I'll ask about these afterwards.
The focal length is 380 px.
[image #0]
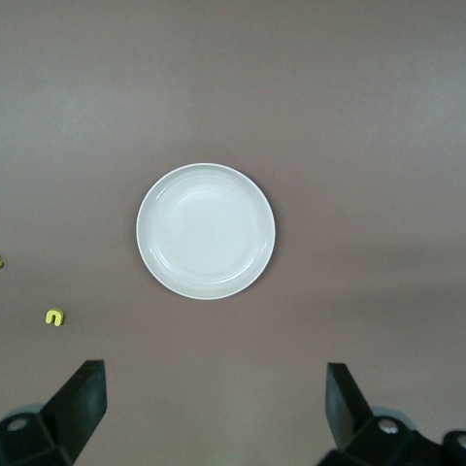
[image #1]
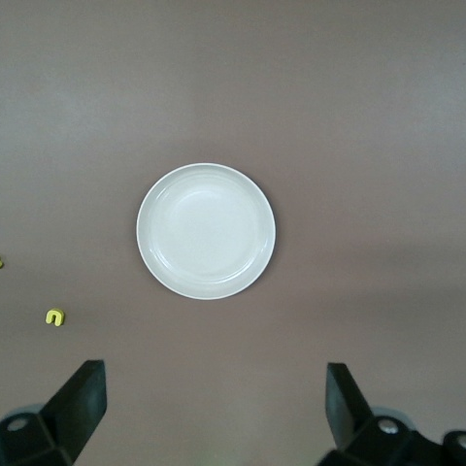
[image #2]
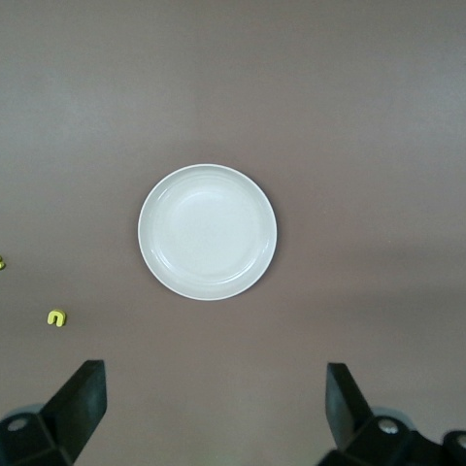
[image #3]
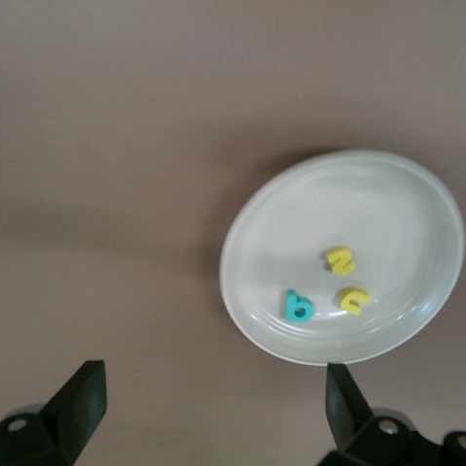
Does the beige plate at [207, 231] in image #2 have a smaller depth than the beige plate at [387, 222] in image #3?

no

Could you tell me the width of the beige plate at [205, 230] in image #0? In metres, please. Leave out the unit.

0.198

